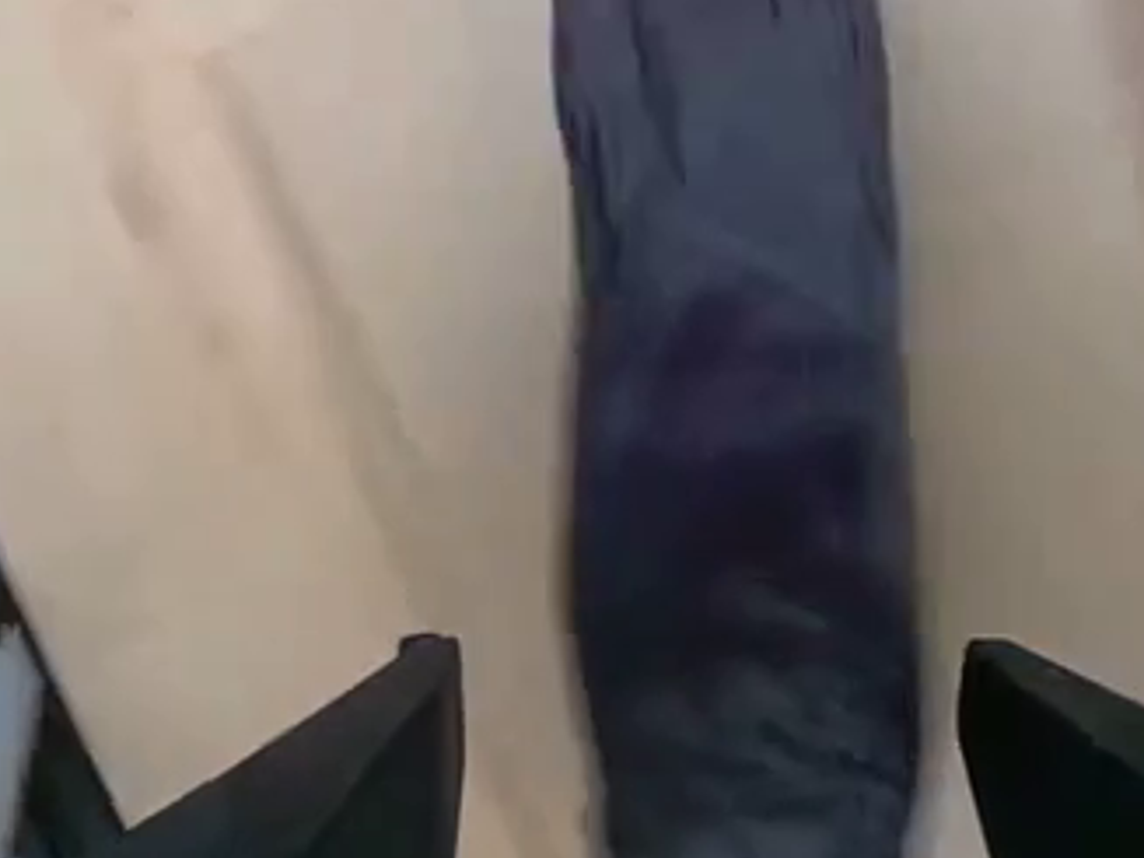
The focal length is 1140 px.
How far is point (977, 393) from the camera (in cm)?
12.2
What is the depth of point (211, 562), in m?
0.149
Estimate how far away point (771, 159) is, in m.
0.107
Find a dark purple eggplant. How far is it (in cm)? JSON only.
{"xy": [729, 446], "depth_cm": 11.4}
